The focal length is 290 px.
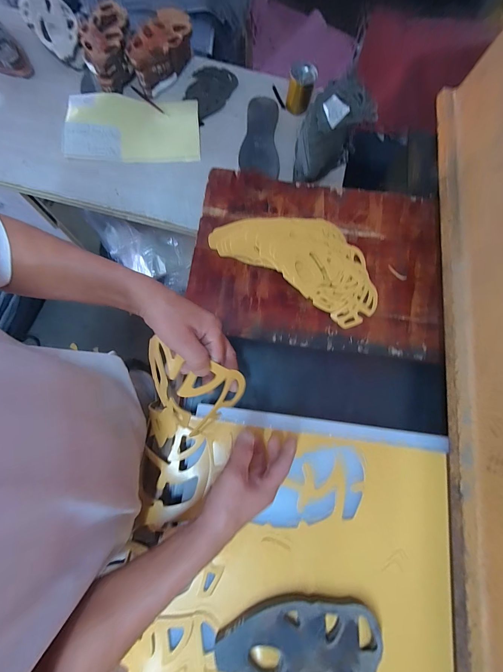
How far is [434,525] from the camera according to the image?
23.03 inches

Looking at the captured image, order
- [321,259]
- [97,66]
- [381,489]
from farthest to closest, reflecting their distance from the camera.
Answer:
[97,66] → [321,259] → [381,489]

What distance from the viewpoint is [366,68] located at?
1.254 meters

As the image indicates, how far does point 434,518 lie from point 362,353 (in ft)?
1.220

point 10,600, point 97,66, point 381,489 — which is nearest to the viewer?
point 10,600

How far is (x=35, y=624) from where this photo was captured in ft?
0.767

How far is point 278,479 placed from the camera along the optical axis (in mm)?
377

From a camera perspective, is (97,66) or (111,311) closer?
(97,66)

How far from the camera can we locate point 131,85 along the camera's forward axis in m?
0.808

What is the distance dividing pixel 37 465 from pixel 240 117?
0.944 m

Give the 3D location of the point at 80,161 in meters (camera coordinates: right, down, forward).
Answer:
(-0.451, -0.460, 0.744)

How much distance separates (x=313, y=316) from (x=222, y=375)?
27.4 cm

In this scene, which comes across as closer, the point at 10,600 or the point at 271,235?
the point at 10,600

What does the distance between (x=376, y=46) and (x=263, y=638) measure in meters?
1.920

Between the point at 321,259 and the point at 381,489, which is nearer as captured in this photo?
the point at 381,489

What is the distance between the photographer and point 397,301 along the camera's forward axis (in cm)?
58.9

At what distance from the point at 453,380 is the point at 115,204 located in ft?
2.784

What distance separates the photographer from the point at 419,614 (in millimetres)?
524

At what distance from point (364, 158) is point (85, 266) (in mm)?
1519

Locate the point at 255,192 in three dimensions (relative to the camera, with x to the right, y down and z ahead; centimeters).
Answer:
(0.8, -31.2, 61.9)

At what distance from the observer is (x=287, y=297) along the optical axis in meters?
0.573

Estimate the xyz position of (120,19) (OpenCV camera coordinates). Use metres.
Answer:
(-0.349, -0.843, 0.746)

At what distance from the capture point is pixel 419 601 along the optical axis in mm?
524
